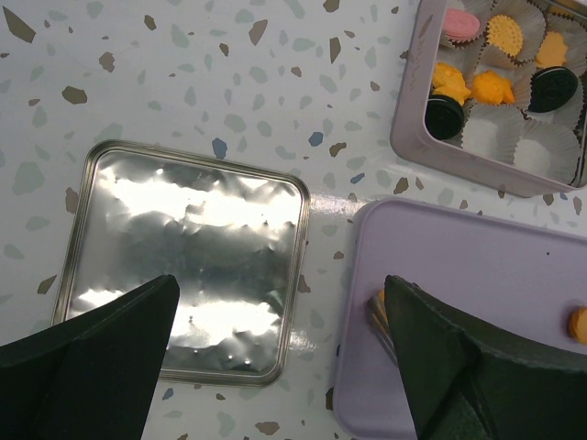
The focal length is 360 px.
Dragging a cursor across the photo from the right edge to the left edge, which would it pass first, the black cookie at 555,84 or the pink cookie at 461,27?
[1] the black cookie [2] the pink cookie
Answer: 1
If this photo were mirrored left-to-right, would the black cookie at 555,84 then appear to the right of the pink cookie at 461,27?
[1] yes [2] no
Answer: 2
